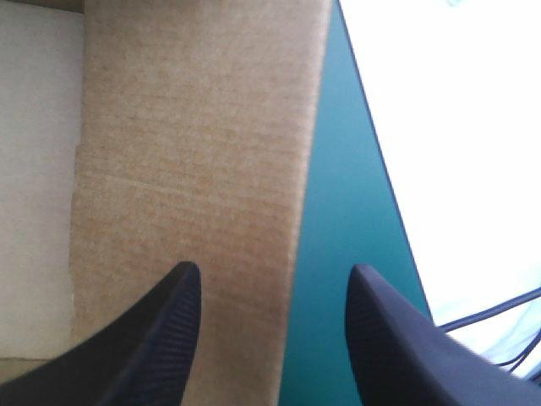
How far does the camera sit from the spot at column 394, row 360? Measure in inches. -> 3.2 inches
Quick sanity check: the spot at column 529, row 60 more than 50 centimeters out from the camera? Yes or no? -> no
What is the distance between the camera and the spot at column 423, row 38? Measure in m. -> 0.259 meters
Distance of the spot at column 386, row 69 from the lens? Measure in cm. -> 25.6 centimeters
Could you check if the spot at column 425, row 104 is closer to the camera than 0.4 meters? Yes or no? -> yes
